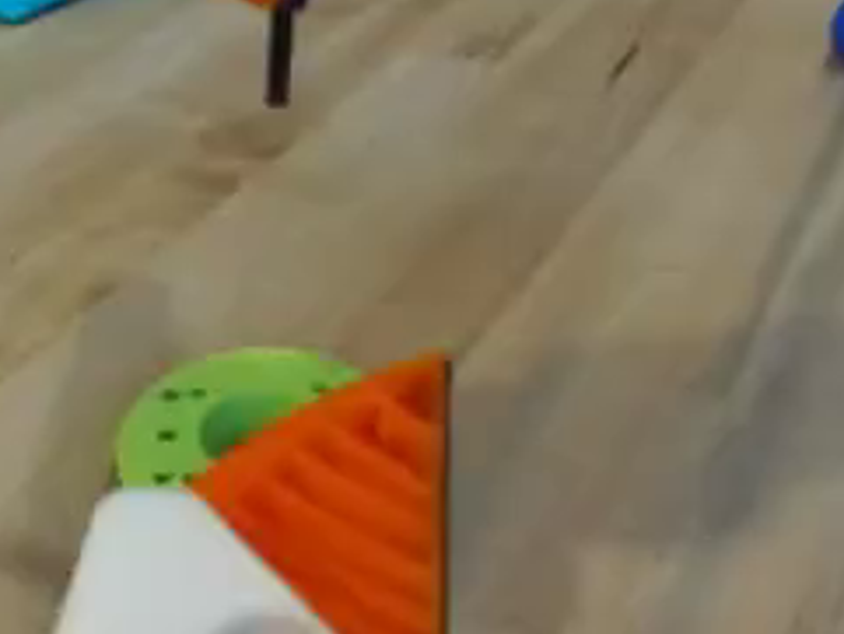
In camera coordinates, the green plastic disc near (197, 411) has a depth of 40.6 centimeters.
